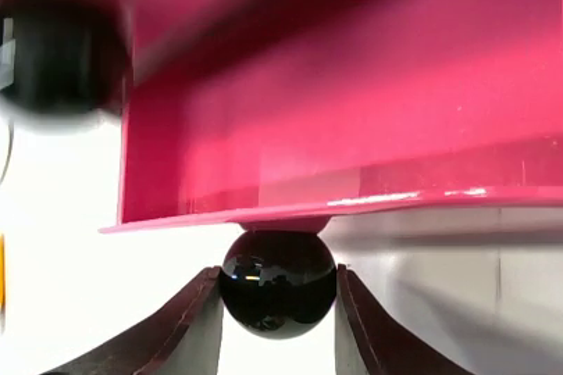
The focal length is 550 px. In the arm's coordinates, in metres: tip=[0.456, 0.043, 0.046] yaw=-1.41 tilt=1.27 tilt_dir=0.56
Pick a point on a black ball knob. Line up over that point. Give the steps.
Black ball knob: pixel (280, 275)
Where the gripper would land: (280, 282)
Error right in the image ≈ 0.011 m
Error up in the image ≈ 0.000 m
Image right, in the arm's axes = (cos(yaw), sin(yaw)) = (cos(-1.41), sin(-1.41)) = (0.160, -0.987)
Image up, in the arm's axes = (-sin(yaw), cos(yaw)) = (0.987, 0.160)
Move = error right × image right + error up × image up = 0.011 × (0.160, -0.987) + 0.000 × (0.987, 0.160) = (0.002, -0.011) m
Goal = tip + move = (0.456, 0.043) + (0.002, -0.011) = (0.458, 0.032) m
Distance to move = √(0.002² + (-0.011)²) = 0.011 m
Lined up before moving (within 0.02 m)? 0.011 < 0.02, so yes
